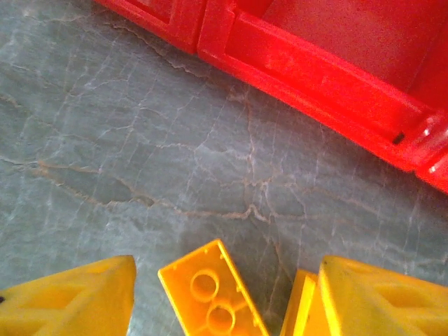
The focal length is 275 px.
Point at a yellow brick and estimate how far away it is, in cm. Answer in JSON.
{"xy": [211, 297], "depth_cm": 12.3}
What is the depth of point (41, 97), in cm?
16.7
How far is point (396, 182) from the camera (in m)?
0.15
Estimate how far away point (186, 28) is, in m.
0.13
